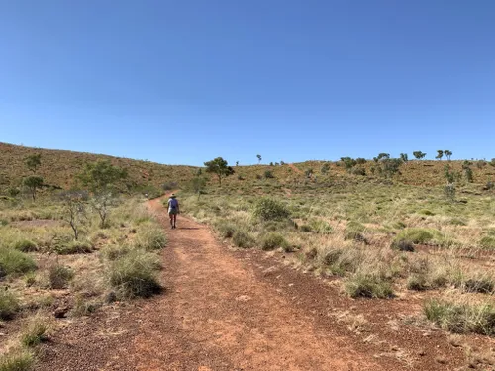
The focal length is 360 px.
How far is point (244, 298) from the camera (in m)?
7.13
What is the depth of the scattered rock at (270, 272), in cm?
896.9
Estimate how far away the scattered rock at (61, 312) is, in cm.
618.6
